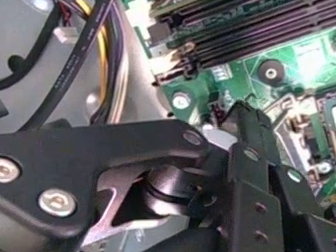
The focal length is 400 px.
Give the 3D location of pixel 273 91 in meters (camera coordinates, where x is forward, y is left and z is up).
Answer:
(0.183, -0.050, 0.016)

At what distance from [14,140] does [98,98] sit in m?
0.125

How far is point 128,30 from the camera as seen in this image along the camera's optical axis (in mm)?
192

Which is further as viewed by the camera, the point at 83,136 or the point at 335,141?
the point at 335,141

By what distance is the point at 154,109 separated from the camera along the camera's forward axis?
0.207 meters

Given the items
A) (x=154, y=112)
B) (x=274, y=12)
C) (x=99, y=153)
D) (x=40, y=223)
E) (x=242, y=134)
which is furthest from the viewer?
(x=154, y=112)

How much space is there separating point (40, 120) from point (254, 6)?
0.104 metres

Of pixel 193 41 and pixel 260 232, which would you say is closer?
pixel 260 232

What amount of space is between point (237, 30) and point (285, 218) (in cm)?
9.1

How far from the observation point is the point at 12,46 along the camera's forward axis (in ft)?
0.673

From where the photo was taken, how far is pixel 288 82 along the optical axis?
0.179 metres

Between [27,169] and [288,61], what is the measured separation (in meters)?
0.131

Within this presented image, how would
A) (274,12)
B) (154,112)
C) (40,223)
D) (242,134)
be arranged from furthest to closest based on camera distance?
(154,112) → (274,12) → (242,134) → (40,223)

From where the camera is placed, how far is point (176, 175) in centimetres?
11.0

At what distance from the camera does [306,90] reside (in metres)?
0.179

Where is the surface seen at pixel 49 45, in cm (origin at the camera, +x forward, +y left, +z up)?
(20.2, 5.6, 3.8)

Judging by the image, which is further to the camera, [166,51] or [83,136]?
[166,51]

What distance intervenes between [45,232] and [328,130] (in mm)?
150

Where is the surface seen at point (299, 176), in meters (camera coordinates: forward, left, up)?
(0.125, -0.043, -0.016)

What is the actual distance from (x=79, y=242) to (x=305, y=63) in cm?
13.6

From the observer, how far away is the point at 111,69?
7.00 inches

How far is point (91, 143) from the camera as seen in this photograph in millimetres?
94

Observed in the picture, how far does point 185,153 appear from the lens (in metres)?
0.107
